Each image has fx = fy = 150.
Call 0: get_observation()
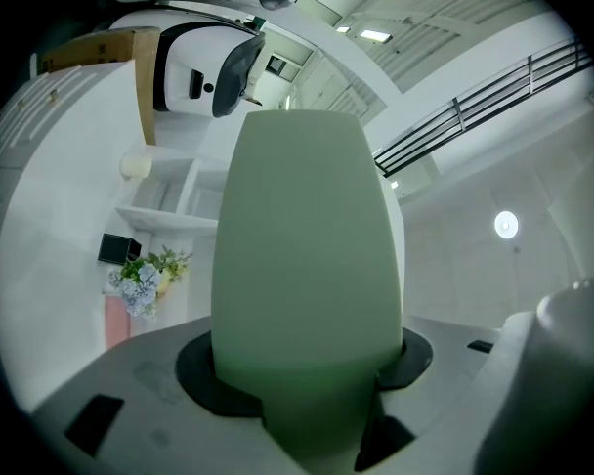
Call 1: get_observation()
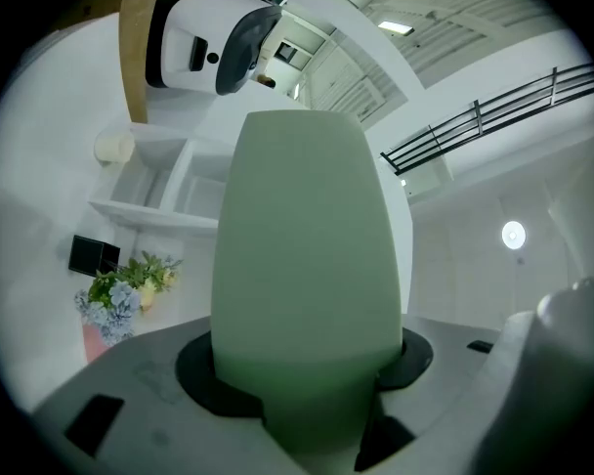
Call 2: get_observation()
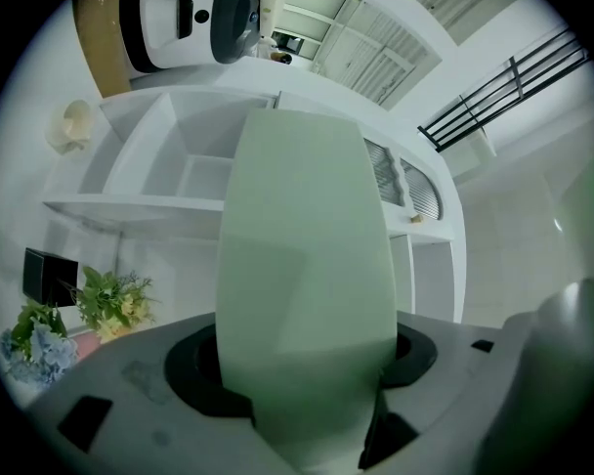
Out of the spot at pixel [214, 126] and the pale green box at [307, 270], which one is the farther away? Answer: The spot at pixel [214, 126].
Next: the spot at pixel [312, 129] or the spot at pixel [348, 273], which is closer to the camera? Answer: The spot at pixel [348, 273].
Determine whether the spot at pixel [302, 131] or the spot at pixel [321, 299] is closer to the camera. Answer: The spot at pixel [321, 299].
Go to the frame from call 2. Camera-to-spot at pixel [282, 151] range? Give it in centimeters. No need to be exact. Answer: 9 centimeters.
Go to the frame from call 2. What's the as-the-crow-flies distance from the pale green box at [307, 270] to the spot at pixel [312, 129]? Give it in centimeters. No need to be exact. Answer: 10 centimeters.
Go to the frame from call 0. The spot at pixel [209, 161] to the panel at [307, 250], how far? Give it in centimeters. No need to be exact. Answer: 67 centimeters.
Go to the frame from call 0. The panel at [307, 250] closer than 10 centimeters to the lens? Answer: Yes.
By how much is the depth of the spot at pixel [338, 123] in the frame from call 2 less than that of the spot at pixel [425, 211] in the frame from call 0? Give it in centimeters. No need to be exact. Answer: 295 centimeters.
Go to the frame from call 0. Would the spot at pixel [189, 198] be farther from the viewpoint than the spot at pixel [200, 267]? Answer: No.
